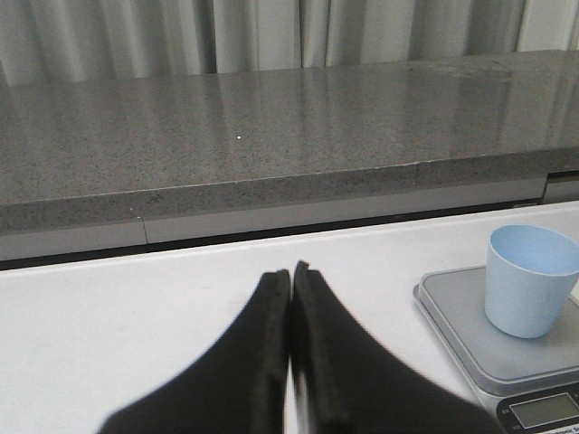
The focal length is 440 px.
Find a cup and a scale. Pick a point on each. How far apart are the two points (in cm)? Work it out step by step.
Cup: pixel (529, 289), depth ≈ 36.9 cm
Scale: pixel (461, 335), depth ≈ 41.2 cm
Gap across the image ≈ 6.5 cm
Depth gap = 41.2 - 36.9 = 4.3 cm
Distance = √(gap across the image² + depth gap²) = √(6.5² + 4.3²) = 7.8 cm
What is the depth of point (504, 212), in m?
0.668
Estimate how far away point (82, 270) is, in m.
0.573
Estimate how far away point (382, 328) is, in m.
0.472
